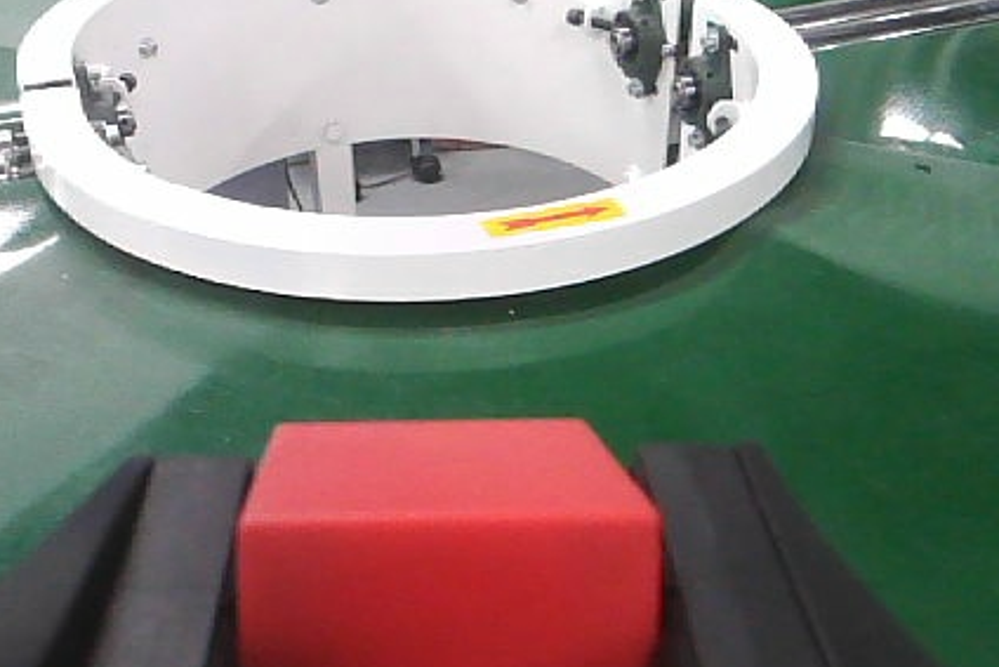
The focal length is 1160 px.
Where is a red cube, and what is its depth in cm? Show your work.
Position in the image: (451, 618)
Edges: (239, 636), (660, 636)
Span in pixels = 660 - 239 = 421 px
Actual span: about 3.6 cm
Distance = focal length * actual span / span in pixels = 1160 * 3.6 / 421 = 9.9 cm
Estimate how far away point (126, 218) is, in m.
0.675
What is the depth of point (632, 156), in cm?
109.0
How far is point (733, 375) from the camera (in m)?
0.587
